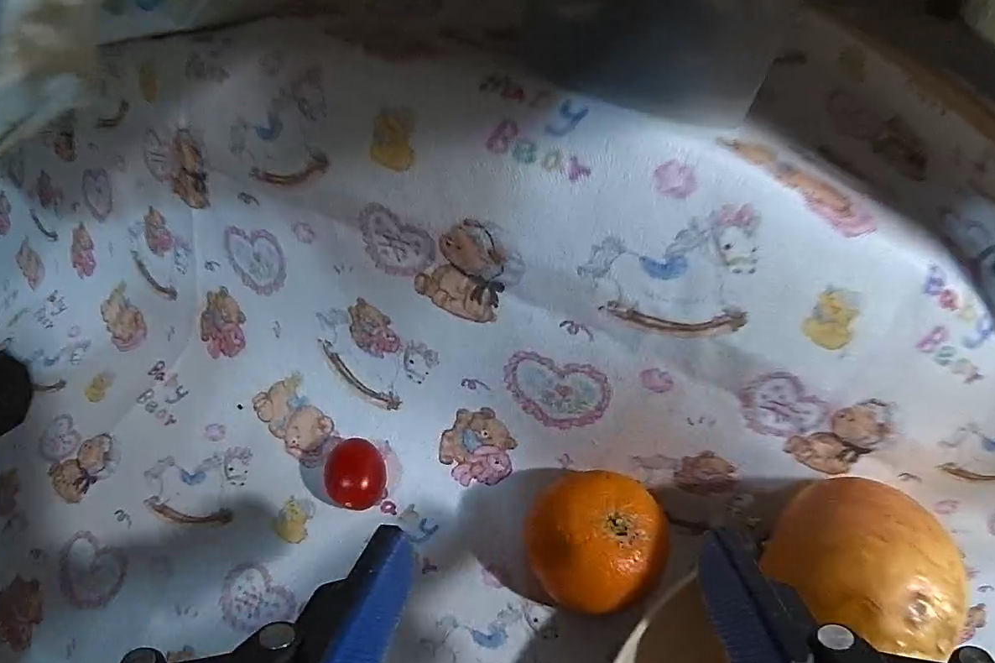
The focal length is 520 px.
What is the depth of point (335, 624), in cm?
7.4
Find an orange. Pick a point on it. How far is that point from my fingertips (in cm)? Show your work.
Where the fingertips would meet: at (560, 540), depth: about 12.9 cm
Orange: at (599, 537), depth: about 15.6 cm
Forward = object depth - fingertip depth = 15.6 - 12.9 = 2.7 cm
Right of the fingertips: about 1.2 cm
Down from the fingertips: about 0.7 cm
Straight-line distance = sqrt(forward^2 + right^2 + down^2) = sqrt(2.7^2 + 1.2^2 + 0.7^2) = 3.0 cm
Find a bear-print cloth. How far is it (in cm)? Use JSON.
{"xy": [471, 210], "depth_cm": 13.6}
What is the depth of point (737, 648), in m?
0.084
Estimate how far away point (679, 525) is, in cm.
19.6
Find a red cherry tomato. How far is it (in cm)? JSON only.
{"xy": [356, 474], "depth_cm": 17.2}
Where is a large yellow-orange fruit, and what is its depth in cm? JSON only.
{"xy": [867, 562], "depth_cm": 11.2}
